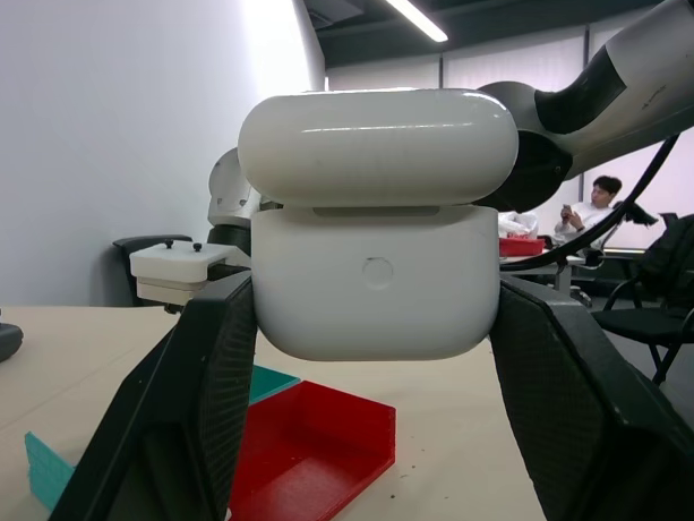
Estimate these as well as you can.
Prompt: I want the one farther from the camera, pixel <116, 412> or pixel <288, 433>.
Response: pixel <288, 433>

Prompt: Of pixel <385, 253> and pixel <26, 464>, which has the smaller depth?
Response: pixel <385, 253>

Prompt: I'm trying to figure out if pixel <418, 442> or pixel <139, 258> is closer to the camera. Which?
Response: pixel <139, 258>

Prompt: Looking at this photo, what's the depth of pixel <508, 349>?
Response: about 0.09 meters

